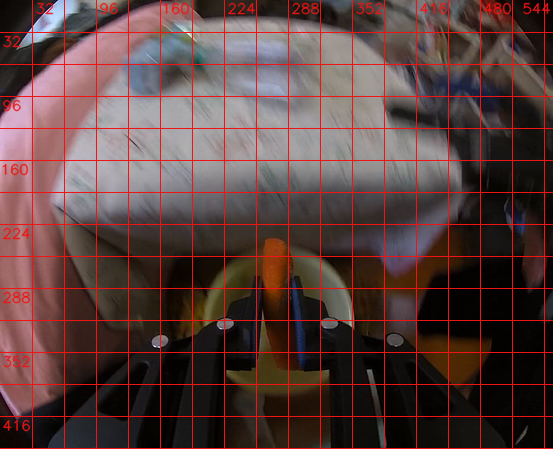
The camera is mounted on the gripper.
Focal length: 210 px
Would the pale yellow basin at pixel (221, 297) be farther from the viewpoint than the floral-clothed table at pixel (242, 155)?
yes

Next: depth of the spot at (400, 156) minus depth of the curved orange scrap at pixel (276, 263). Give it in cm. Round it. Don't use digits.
four centimetres

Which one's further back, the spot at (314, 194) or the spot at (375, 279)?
the spot at (375, 279)

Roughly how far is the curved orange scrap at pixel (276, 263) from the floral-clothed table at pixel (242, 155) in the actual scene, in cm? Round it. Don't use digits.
seven centimetres

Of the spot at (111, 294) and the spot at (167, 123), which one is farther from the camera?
the spot at (111, 294)

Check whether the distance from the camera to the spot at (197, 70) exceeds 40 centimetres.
no

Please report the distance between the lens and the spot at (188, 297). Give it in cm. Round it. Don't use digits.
forty-two centimetres

